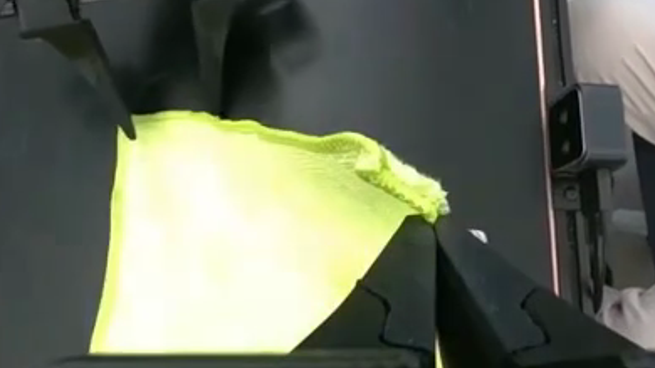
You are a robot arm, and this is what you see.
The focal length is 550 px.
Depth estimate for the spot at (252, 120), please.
340 millimetres
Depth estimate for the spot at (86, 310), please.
319 millimetres
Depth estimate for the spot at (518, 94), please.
332 millimetres
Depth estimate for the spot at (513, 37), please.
342 millimetres
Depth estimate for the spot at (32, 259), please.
328 millimetres
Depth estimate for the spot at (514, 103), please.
331 millimetres
